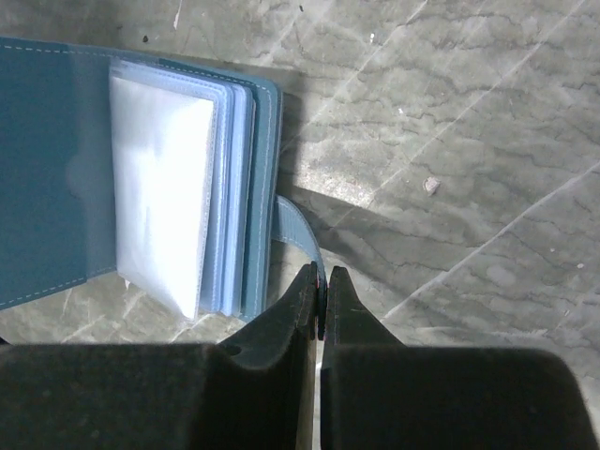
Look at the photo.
**The point at (x=260, y=36) nearer to the lens than the point at (x=279, y=409)?
[1] No
[2] Yes**
[1]

**How far does the point at (x=279, y=409) sit from the point at (x=119, y=32)?
[1] 69cm
[2] 35cm
[3] 18cm
[4] 9cm**
[3]

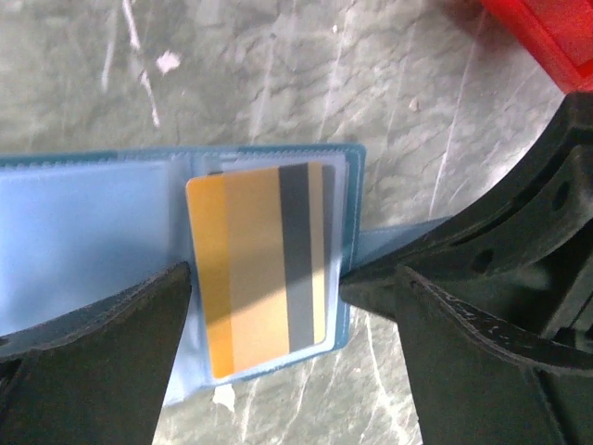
**The point at (x=44, y=121) nearer to the lens than the point at (x=321, y=117)?
[1] Yes
[2] No**
[1]

**How far does the point at (x=144, y=125) sit from the point at (x=316, y=63)?
[1] 7cm
[2] 13cm**
[1]

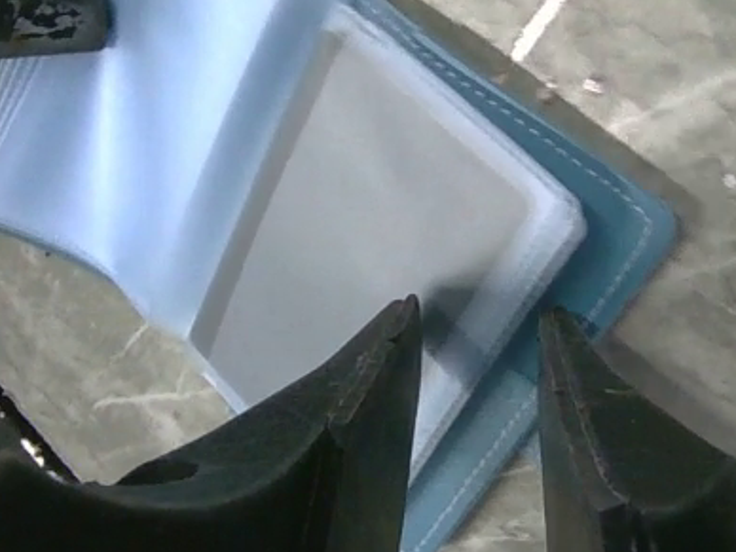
**The point at (x=31, y=298) nearer to the lens than the point at (x=611, y=4)?
[1] Yes
[2] No**
[2]

**How far does the point at (x=611, y=4) sit from the point at (x=294, y=423)?
[1] 13cm
[2] 19cm
[3] 9cm
[4] 29cm**
[3]

